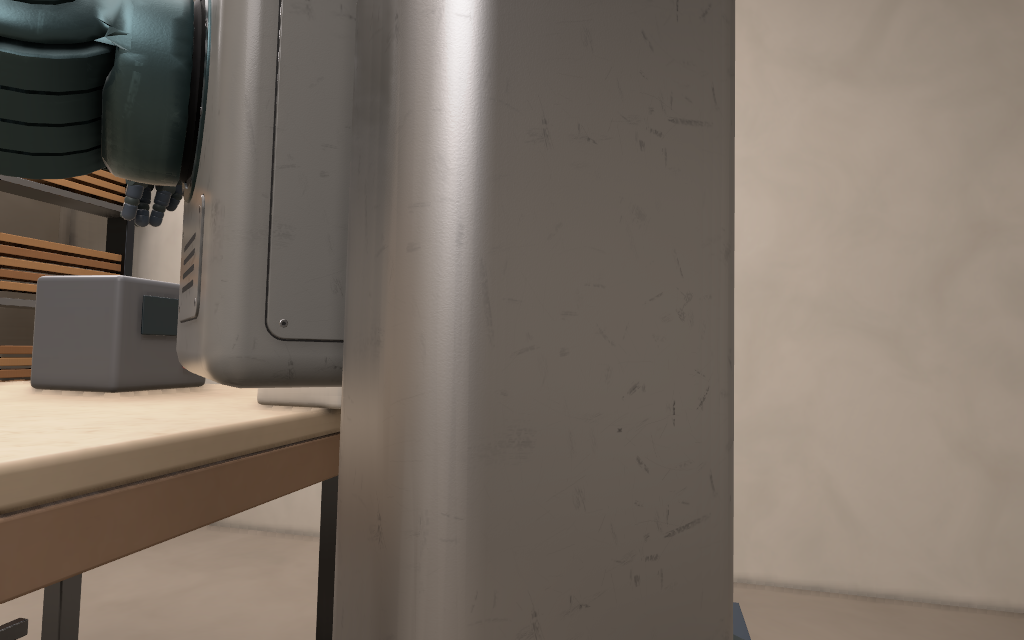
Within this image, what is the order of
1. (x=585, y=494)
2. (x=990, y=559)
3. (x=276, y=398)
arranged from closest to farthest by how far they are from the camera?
(x=585, y=494)
(x=276, y=398)
(x=990, y=559)

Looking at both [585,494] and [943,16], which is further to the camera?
[943,16]

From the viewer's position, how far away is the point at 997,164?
2.250 metres

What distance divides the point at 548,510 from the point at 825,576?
2.604 meters

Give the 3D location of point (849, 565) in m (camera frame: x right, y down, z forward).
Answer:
(1.311, 0.954, 2.290)

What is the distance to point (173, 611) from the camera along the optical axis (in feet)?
6.586

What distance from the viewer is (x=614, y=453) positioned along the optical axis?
222 mm

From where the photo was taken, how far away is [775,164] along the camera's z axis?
2437 mm

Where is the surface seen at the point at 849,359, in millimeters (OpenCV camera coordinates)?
(1334, 156, 2331)

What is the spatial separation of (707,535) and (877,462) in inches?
97.61

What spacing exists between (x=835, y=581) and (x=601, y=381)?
2.612 m

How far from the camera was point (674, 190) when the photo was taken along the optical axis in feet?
0.805

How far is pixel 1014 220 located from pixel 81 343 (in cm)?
302.5

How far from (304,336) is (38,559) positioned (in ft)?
1.701

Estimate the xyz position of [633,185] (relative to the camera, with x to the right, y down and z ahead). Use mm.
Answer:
(48, -53, 232)

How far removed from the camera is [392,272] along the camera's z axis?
0.196 meters

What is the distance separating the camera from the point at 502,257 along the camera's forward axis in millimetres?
197

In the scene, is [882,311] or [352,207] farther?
[882,311]

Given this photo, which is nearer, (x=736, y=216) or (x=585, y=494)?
(x=585, y=494)

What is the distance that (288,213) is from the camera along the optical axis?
0.879 feet

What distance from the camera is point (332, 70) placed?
28.1cm

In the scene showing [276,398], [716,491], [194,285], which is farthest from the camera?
[276,398]

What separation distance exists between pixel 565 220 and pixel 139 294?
1.420 m
